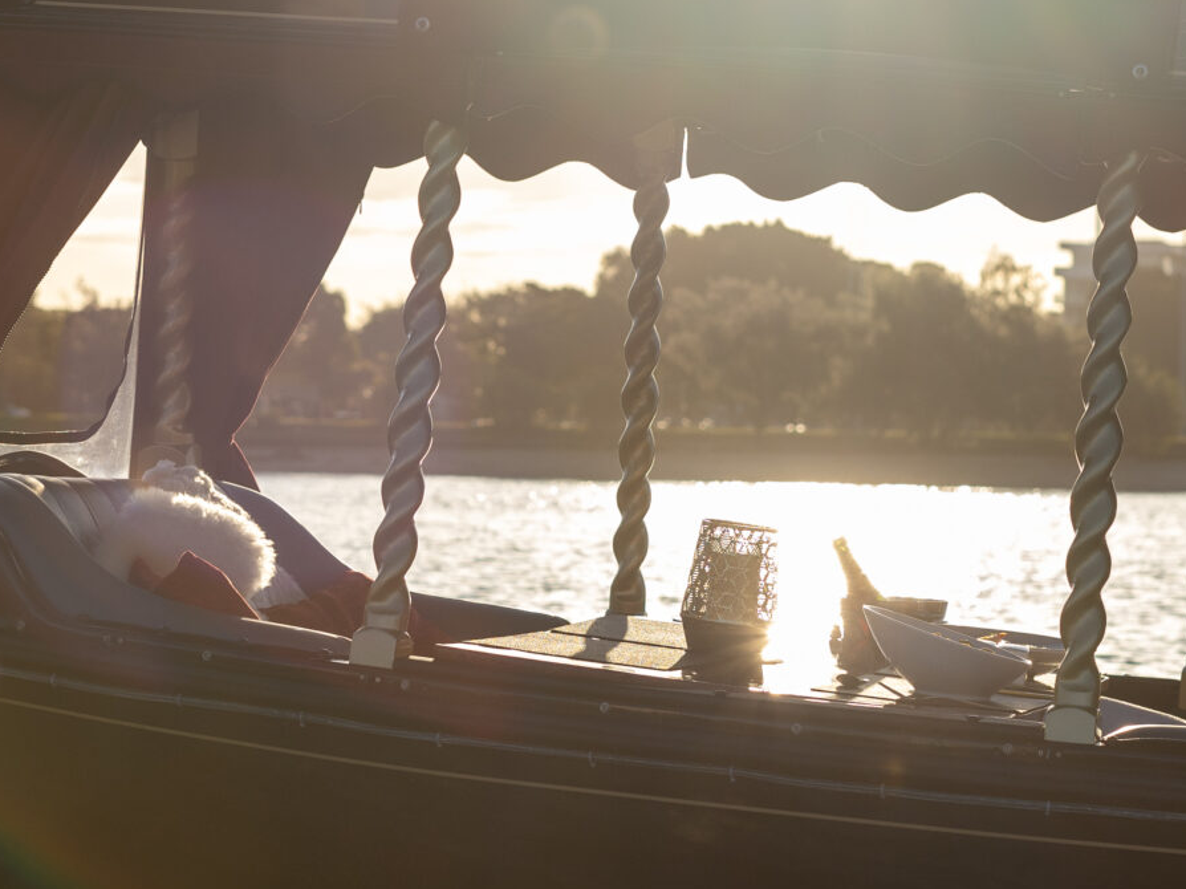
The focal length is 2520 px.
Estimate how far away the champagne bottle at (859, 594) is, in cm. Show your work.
Opposite edges: (845, 539), (850, 672)
Real span ~ 37.7 cm
Span in pixels = sqrt((850 - 845)**2 + (672 - 539)**2) = 133 px
Distance = focal length * real span / span in pixels = 2520 * 37.7 / 133 = 714.3 cm
